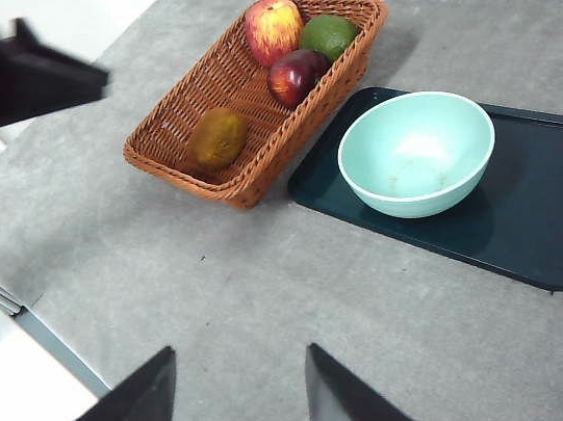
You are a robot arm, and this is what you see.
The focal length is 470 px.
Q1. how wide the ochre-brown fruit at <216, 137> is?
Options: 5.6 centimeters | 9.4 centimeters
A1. 5.6 centimeters

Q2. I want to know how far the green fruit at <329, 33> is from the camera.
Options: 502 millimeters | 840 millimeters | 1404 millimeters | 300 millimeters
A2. 502 millimeters

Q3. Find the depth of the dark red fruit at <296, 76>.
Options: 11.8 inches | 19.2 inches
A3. 19.2 inches

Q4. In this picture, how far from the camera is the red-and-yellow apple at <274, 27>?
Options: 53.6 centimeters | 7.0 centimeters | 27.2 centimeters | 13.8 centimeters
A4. 53.6 centimeters

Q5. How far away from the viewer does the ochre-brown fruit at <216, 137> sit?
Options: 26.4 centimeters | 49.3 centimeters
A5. 49.3 centimeters

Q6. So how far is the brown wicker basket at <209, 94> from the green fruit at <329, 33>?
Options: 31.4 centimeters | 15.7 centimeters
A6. 15.7 centimeters

